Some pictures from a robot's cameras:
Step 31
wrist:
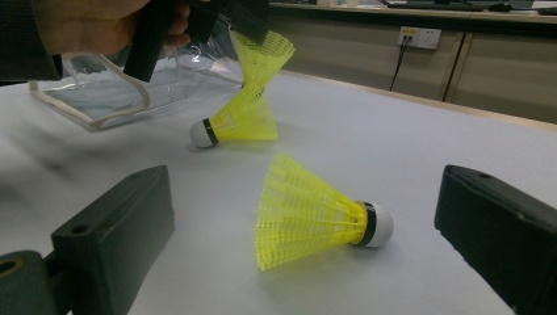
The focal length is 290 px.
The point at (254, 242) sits 0.181 m from the camera.
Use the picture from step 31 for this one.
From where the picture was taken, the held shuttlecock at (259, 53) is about 0.292 m away.
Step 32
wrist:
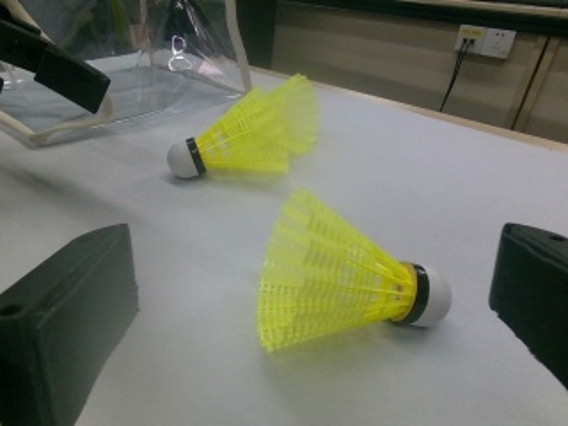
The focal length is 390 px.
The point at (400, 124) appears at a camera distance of 0.401 m.
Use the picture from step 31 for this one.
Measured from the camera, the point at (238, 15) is 0.253 m away.
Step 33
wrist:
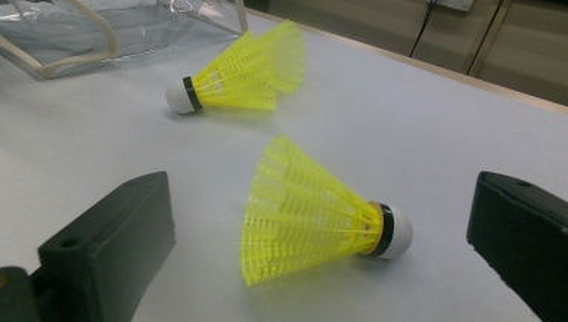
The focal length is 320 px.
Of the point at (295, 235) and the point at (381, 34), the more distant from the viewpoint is the point at (381, 34).
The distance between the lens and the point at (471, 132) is 0.278 m.
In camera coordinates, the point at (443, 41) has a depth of 1.350 m.
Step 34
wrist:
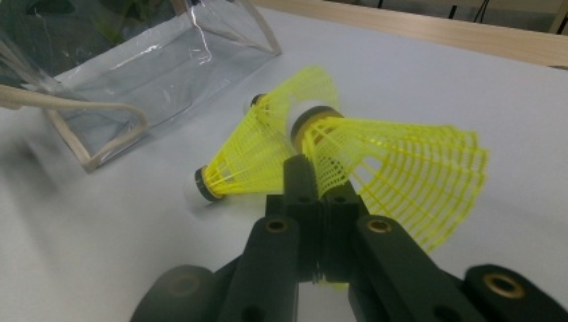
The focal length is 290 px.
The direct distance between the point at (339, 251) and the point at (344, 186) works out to 0.019 m.
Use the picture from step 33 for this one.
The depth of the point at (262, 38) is 0.272 m.
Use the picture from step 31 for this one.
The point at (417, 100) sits 0.487 m from the camera.
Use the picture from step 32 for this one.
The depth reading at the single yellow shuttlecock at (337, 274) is 0.137 m.
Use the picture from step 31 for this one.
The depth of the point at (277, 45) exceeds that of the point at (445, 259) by 0.129 m.
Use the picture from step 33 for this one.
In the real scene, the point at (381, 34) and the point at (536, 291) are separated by 1.597 m, point to point.
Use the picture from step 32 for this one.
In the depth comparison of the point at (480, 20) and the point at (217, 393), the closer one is the point at (217, 393).
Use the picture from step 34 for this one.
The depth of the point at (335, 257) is 0.078 m.
